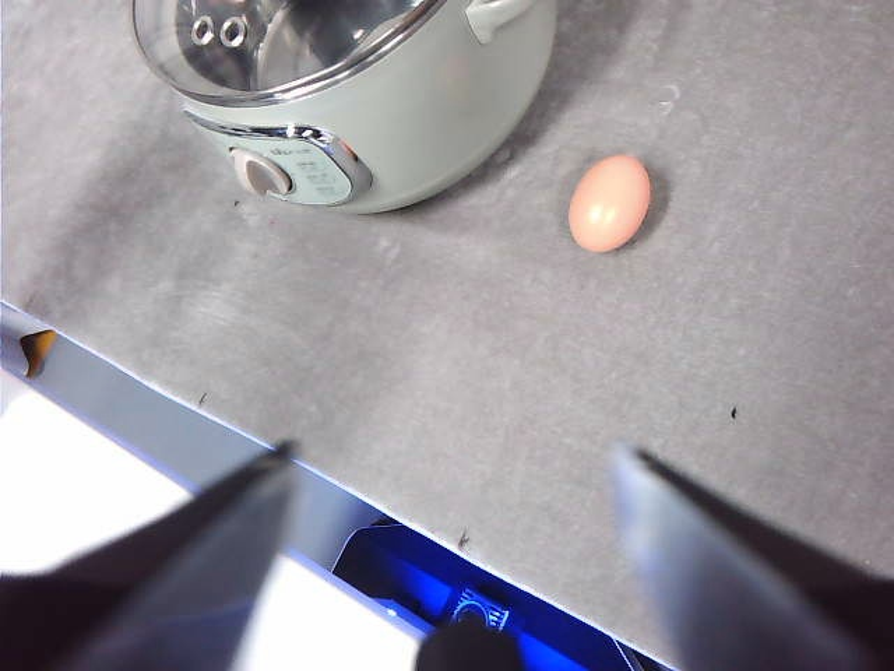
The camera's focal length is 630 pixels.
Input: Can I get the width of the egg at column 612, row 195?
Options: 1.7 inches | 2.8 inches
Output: 1.7 inches
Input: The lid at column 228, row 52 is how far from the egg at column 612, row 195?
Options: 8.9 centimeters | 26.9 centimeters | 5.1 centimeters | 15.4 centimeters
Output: 26.9 centimeters
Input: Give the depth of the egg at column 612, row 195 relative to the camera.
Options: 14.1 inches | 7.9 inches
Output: 14.1 inches
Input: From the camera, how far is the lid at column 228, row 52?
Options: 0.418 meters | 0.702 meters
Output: 0.418 meters
